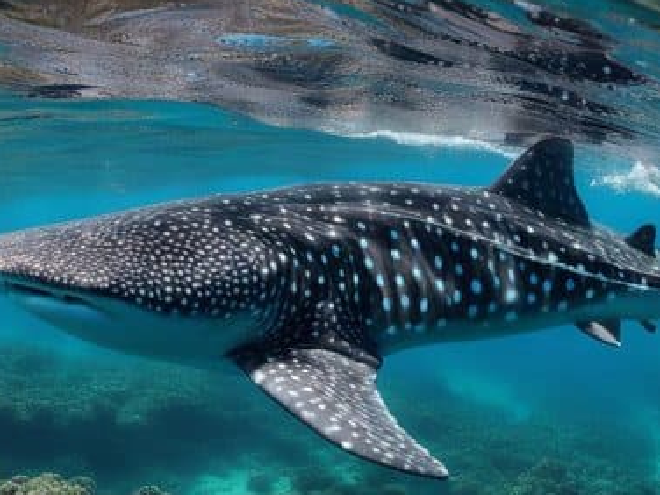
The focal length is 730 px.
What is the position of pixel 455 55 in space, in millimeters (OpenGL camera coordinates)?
(2351, 3580, -13694)

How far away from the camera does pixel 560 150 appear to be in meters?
7.60

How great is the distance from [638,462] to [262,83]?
17.7 meters

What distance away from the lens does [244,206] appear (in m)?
6.35

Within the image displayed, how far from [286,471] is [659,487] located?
410 inches

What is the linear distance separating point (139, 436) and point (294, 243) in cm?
1539

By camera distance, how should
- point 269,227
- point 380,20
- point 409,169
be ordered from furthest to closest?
point 409,169
point 380,20
point 269,227

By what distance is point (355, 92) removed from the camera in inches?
721

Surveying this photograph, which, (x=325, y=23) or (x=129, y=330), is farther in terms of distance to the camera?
(x=325, y=23)

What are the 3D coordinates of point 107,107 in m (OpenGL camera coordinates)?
(-6.44, 4.04, -21.87)

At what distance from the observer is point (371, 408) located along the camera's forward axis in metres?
4.79

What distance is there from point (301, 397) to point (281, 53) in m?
11.4

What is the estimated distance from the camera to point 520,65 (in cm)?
1371

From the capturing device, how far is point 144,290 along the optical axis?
16.2 feet

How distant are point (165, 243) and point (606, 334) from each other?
481 centimetres

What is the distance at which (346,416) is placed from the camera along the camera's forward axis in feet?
14.8

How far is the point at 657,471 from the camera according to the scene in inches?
925

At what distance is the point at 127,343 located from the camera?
5400 mm

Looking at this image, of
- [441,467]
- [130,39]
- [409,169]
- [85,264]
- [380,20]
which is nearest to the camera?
[441,467]

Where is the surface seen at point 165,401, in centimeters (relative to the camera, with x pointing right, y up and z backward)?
(-485, -457, -2177)

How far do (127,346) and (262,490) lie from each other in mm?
12686

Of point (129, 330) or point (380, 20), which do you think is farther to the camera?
point (380, 20)

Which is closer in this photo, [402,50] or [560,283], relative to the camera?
[560,283]
